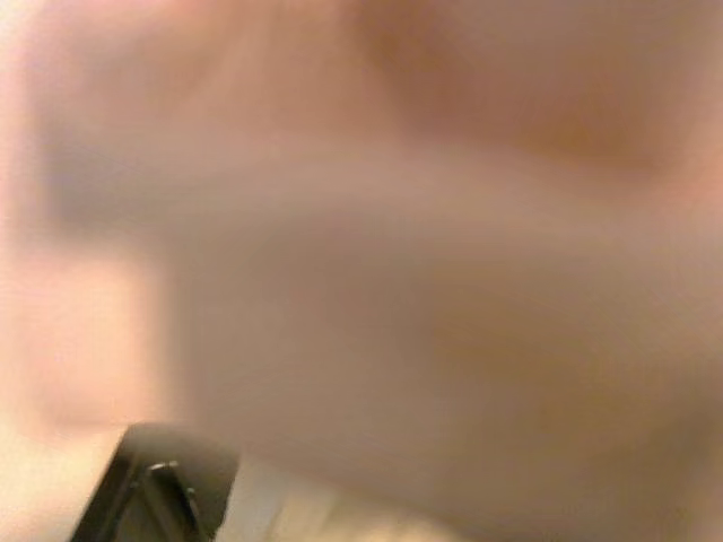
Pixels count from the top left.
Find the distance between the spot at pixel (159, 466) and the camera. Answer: 73 mm
